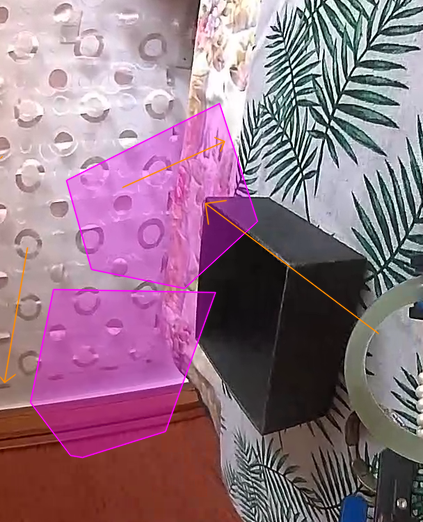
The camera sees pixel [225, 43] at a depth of one hundred fourteen centimetres.
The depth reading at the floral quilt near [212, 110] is one hundred twenty-three centimetres.
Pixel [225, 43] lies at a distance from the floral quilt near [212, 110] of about twenty centimetres.
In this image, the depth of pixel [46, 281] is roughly two hundred eleven centimetres.
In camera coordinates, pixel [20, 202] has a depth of one hundred ninety-four centimetres.
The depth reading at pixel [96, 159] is two hundred two centimetres.
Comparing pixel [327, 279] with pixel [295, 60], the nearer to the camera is pixel [327, 279].
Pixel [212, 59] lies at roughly one hundred twenty-two centimetres from the camera.
